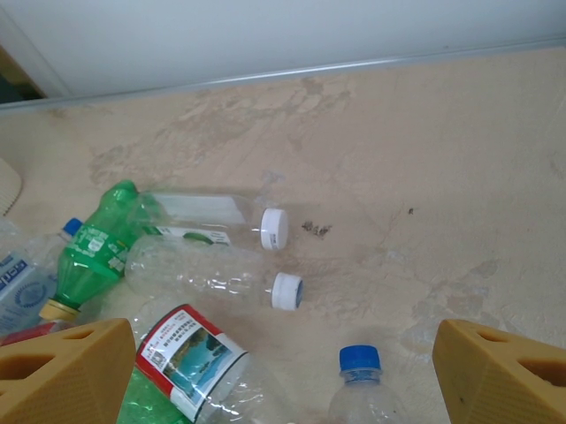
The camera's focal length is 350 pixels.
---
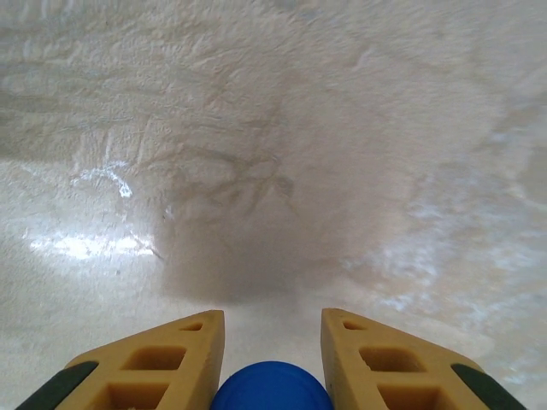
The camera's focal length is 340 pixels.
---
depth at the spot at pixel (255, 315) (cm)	10
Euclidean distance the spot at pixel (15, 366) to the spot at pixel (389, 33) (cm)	14
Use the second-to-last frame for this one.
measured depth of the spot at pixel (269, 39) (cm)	58
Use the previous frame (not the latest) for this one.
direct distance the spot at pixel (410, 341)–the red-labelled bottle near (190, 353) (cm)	18
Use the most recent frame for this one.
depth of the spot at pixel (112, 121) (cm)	7
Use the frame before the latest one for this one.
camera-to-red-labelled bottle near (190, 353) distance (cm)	25
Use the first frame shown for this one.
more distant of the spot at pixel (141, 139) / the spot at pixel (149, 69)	spot at pixel (149, 69)
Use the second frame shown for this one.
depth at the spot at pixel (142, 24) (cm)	7
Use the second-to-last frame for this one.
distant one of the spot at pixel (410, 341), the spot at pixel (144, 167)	spot at pixel (144, 167)
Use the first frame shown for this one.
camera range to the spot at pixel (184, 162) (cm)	47
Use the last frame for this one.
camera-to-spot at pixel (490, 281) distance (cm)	11
